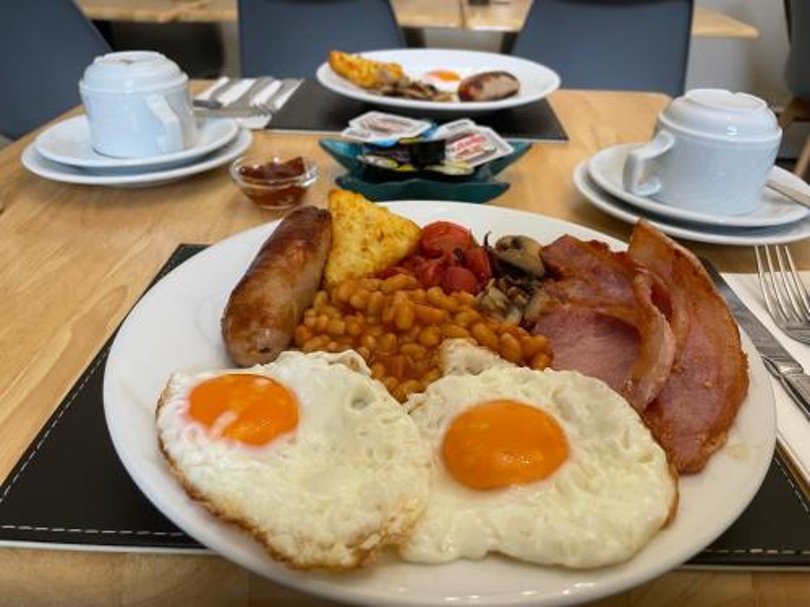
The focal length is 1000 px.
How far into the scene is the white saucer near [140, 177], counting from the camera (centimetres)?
69.0 cm
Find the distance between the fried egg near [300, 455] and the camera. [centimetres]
44.0 cm
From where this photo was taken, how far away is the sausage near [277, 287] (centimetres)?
52.2 cm
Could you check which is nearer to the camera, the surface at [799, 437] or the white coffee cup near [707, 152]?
the surface at [799, 437]
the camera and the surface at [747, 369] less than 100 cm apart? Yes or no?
yes
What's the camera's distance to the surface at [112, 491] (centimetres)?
45.3 cm
